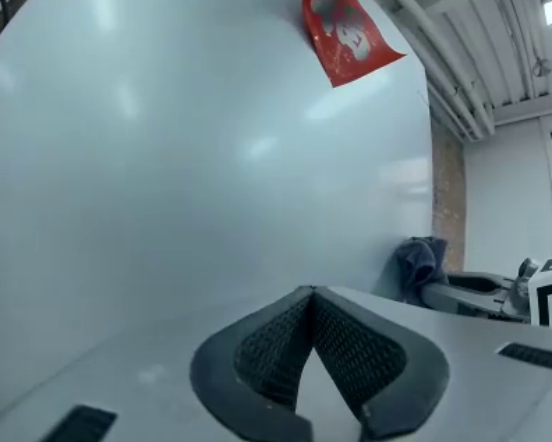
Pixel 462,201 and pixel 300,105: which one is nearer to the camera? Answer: pixel 300,105
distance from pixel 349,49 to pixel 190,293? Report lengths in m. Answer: 0.252m
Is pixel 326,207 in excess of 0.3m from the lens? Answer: no
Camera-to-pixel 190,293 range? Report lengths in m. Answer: 0.123m
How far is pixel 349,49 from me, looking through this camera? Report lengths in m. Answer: 0.163m
